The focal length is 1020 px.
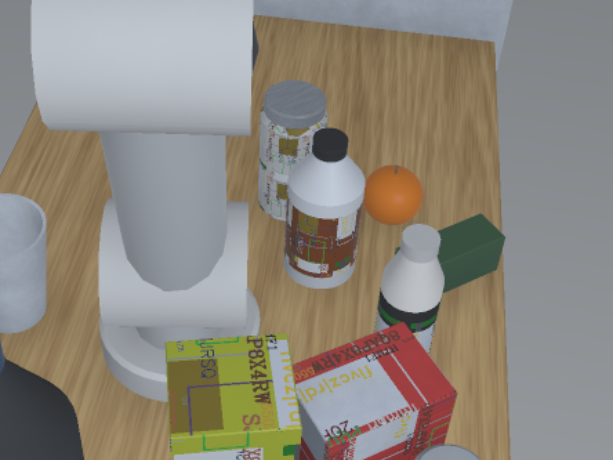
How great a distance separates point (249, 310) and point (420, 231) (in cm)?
17.3

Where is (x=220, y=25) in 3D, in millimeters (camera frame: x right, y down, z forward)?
(-44, -104, 520)

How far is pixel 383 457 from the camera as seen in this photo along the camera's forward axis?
68.4cm

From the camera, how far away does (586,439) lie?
5.867 feet

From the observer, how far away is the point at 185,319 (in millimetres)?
793

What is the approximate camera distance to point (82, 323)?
2.941 ft

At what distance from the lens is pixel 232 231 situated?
0.779 metres

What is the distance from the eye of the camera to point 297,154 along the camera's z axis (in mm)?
934

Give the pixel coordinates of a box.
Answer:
[363,435]

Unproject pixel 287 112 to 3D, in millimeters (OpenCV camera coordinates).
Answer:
(-17, -105, 911)

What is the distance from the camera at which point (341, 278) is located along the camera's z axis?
941mm

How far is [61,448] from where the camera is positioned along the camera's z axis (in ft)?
1.734
